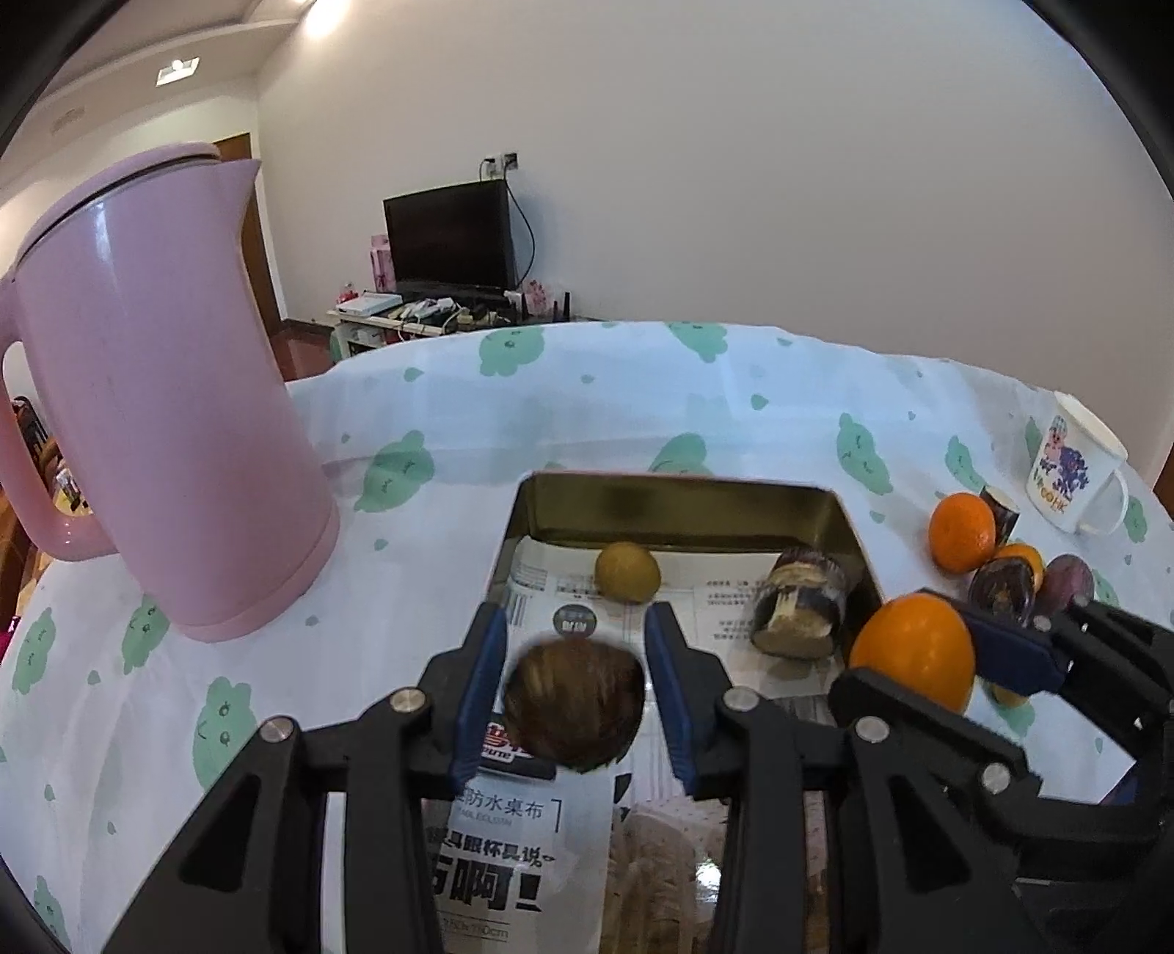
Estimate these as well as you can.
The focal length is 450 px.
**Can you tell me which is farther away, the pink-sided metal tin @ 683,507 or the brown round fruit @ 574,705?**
pink-sided metal tin

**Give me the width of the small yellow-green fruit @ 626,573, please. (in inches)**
1.1

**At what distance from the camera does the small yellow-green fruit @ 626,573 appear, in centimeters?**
18.5

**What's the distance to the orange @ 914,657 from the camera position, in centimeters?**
7.7

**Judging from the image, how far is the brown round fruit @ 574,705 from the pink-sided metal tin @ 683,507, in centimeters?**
12.8

